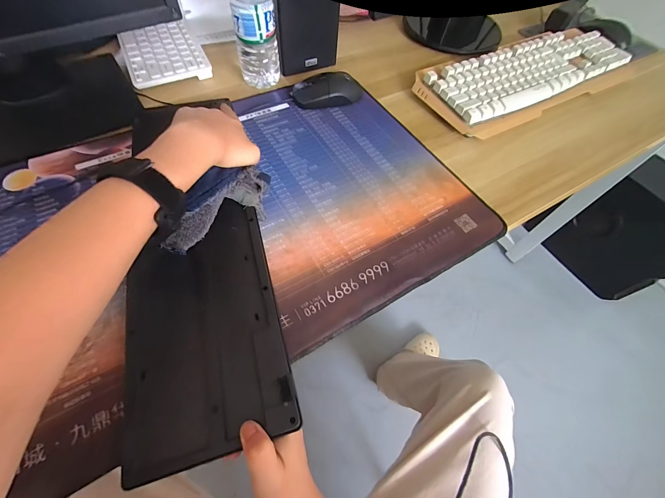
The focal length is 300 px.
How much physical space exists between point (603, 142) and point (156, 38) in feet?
2.54

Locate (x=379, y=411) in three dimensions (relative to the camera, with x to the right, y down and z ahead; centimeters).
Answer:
(13.9, 48.6, 89.5)

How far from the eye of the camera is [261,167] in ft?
1.34

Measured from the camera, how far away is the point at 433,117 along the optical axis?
1.586ft

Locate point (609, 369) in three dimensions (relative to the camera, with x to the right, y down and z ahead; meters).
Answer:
(1.001, 0.438, 1.083)

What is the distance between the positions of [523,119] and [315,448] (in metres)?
0.93

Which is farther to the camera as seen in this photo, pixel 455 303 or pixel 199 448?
pixel 455 303

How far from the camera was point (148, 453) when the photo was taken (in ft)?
0.73

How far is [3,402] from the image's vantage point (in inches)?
5.69

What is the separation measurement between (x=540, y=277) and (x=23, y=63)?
154.5 cm

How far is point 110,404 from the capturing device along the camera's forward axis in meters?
0.26

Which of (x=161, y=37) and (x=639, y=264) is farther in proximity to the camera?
(x=639, y=264)

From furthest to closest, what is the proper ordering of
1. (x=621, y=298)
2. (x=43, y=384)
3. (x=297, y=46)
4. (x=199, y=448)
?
(x=621, y=298), (x=297, y=46), (x=199, y=448), (x=43, y=384)

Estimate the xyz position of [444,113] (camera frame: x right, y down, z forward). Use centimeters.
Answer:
(17.9, -21.8, 47.9)

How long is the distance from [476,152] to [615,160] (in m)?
0.23

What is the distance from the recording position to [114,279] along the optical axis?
8.05 inches

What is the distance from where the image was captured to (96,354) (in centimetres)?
27.8

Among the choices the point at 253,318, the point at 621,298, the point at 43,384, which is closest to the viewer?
the point at 43,384

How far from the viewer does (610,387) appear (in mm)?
1070

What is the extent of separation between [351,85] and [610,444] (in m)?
1.33

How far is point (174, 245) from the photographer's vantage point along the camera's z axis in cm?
30.8

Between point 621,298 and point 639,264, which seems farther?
point 621,298

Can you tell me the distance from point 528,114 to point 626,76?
0.975ft
